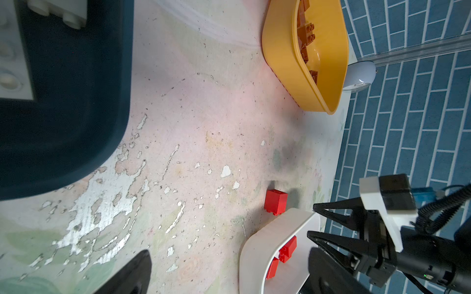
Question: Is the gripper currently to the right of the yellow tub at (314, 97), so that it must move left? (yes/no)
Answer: No

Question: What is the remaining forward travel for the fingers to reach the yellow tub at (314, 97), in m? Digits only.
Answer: 0.262

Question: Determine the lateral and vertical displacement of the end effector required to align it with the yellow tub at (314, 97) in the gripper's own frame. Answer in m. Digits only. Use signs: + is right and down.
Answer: [0.160, -0.042]

